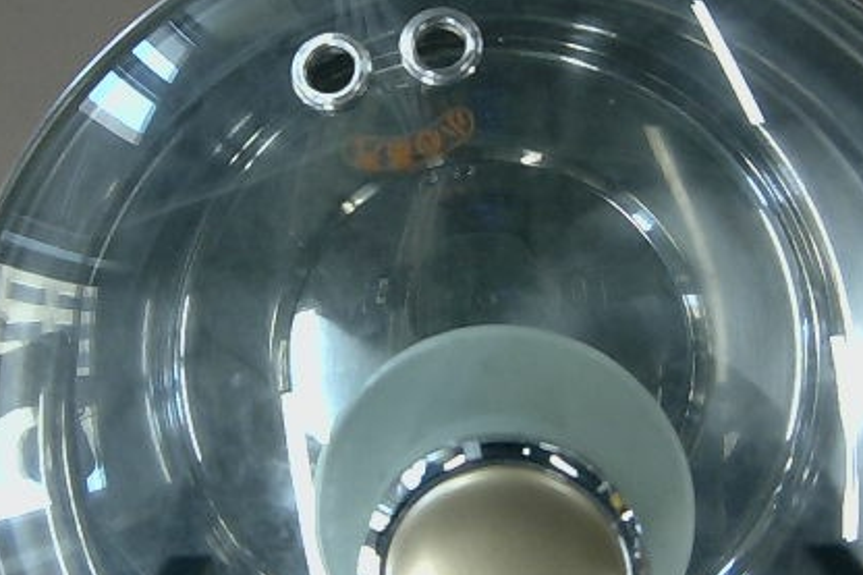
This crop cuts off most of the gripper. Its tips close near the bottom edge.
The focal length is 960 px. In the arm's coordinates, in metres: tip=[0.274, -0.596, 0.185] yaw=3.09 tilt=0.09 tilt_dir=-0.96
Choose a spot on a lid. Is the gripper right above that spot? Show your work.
Lid: pixel (787, 262)
Where the gripper would land: (498, 570)
Error right in the image ≈ 0.079 m
Error up in the image ≈ 0.042 m
Image right, in the arm's axes = (cos(yaw), sin(yaw)) = (cos(3.09), sin(3.09)) = (-0.999, 0.052)
Image up, in the arm's axes = (-sin(yaw), cos(yaw)) = (-0.052, -0.999)
Move = error right × image right + error up × image up = 0.079 × (-0.999, 0.052) + 0.042 × (-0.052, -0.999) = (-0.081, -0.038) m
Target = tip + move = (0.274, -0.596) + (-0.081, -0.038) = (0.193, -0.634) m
Distance to move = √((-0.081)² + (-0.038)²) = 0.089 m
Lined up (within 0.02 m)? 0.089 ≥ 0.02, so no
